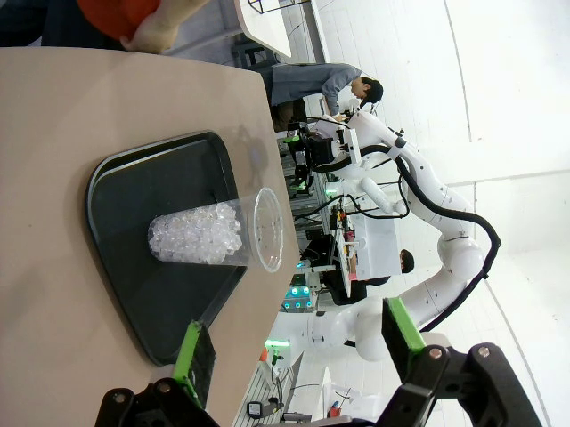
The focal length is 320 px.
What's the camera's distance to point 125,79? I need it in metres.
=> 0.327
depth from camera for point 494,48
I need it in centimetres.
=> 296.3
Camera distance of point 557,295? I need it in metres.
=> 2.848
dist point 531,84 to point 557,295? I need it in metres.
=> 2.639
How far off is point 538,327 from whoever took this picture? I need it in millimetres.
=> 2600
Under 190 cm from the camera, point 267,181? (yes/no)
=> yes
